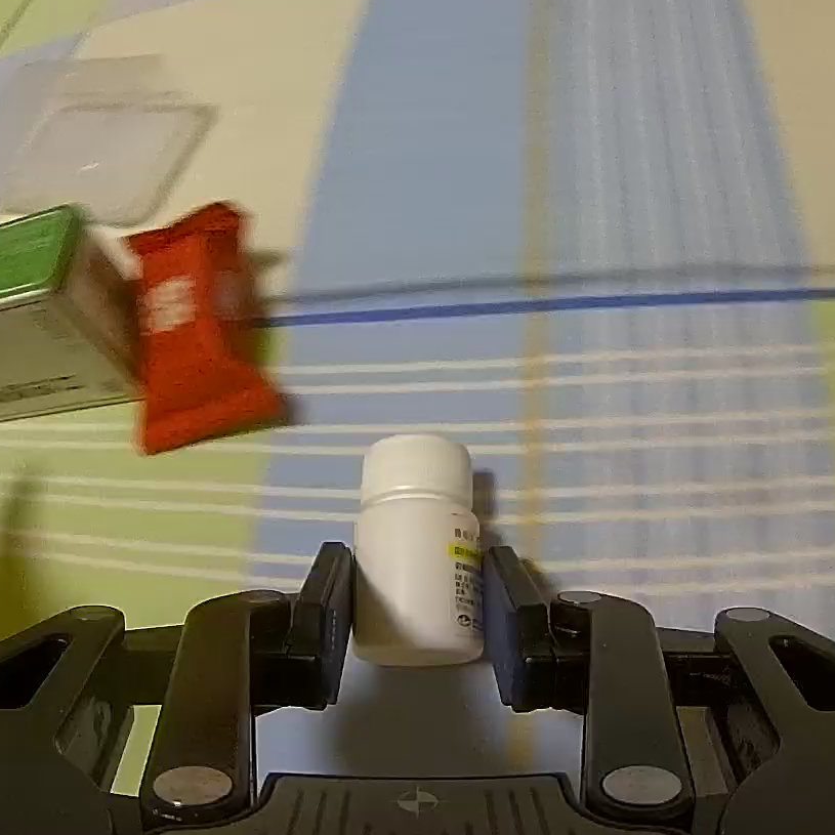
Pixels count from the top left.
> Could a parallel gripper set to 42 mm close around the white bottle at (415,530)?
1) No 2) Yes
2)
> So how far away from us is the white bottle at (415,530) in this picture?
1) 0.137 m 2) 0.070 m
1)
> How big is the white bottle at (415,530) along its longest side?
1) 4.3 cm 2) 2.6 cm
1)
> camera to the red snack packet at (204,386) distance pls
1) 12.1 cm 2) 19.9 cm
2)
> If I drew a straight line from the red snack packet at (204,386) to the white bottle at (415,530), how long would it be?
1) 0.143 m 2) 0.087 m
2)
